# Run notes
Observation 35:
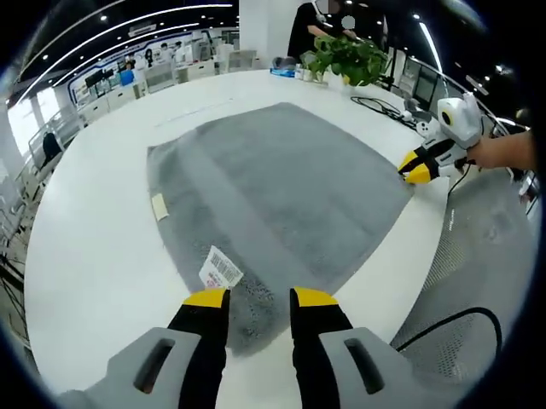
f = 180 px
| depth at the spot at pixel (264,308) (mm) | 137 |
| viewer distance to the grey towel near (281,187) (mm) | 228 |
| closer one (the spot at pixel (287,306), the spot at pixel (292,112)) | spot at pixel (287,306) |
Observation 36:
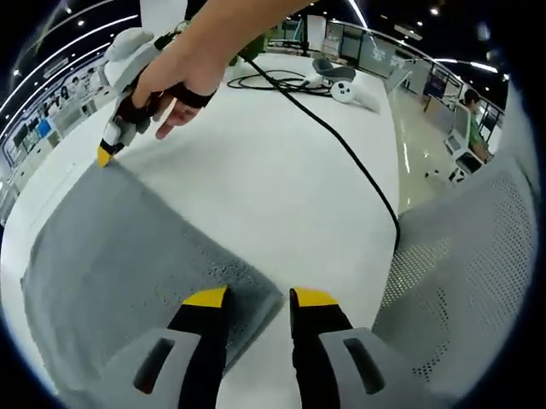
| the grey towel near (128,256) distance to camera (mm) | 134 |
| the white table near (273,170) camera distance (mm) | 206 |
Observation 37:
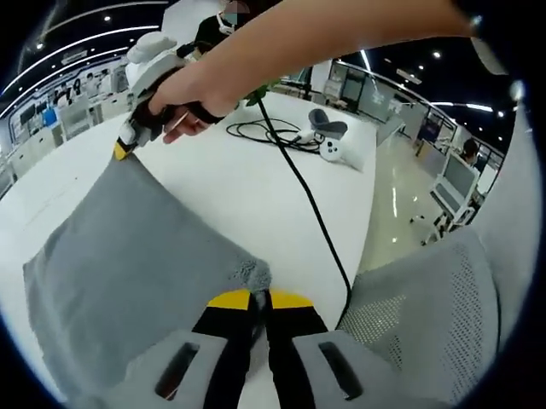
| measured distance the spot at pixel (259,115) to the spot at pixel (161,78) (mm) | 634 |
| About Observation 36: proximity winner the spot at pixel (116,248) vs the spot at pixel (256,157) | spot at pixel (116,248) |
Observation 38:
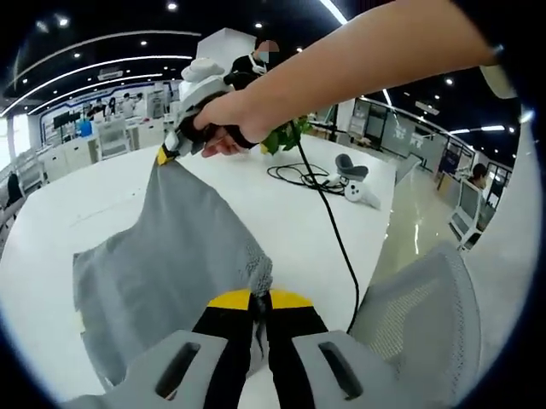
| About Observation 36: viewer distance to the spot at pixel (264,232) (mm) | 158 |
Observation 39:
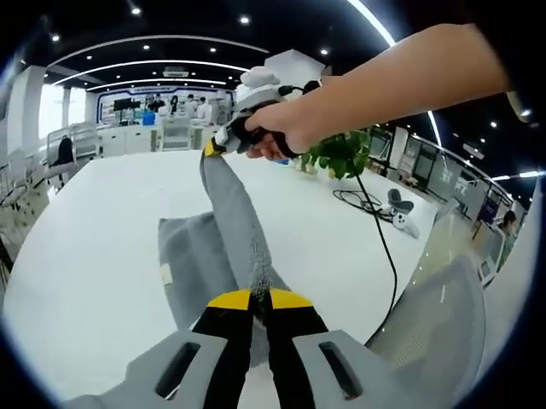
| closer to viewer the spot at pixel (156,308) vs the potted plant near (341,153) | spot at pixel (156,308) |
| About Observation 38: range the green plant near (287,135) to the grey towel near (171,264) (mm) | 574 |
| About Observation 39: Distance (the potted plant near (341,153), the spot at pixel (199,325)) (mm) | 820 |
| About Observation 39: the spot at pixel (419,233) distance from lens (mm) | 515 |
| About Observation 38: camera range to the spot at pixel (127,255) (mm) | 240 |
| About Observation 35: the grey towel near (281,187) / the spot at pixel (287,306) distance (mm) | 142 |
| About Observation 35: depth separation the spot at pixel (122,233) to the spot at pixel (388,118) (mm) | 325 |
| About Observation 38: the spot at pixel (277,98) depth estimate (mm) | 155 |
